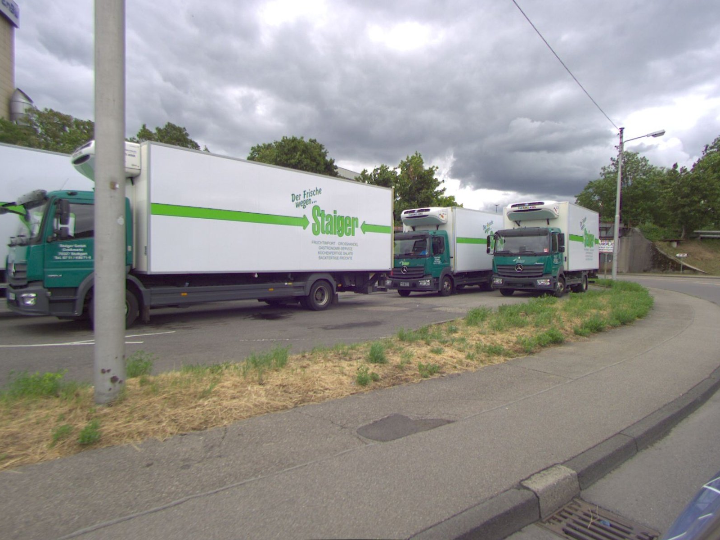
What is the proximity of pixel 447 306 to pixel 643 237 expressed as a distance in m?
52.3

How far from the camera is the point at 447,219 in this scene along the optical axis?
18.1 m

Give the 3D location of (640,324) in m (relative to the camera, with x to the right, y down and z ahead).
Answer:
(5.99, 1.13, 9.58)

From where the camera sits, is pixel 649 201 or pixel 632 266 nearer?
pixel 632 266

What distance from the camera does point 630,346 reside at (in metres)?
7.15

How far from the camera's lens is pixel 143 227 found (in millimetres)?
9121

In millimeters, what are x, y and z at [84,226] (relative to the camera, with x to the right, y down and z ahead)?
(-6283, -950, 10153)

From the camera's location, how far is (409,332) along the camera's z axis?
7.99 metres

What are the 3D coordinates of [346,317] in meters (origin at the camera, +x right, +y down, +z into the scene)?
(-0.32, 1.08, 10.61)

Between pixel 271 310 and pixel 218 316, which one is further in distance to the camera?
pixel 271 310

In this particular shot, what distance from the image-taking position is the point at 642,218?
6389 cm

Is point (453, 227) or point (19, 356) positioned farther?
point (453, 227)

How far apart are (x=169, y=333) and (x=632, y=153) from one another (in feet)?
239

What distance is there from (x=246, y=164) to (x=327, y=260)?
3.43 m

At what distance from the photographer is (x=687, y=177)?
50269 millimetres

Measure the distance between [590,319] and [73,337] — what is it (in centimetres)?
968

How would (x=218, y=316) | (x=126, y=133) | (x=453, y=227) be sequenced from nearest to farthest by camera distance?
1. (x=126, y=133)
2. (x=218, y=316)
3. (x=453, y=227)

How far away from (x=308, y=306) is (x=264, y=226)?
2.72 metres

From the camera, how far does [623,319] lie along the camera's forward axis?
9.94m

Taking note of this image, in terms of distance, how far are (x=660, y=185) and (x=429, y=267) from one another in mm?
61189

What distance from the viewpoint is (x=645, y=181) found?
62.9m

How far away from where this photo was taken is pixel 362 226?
1361cm

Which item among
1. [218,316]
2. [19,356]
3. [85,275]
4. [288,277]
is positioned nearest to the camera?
[19,356]
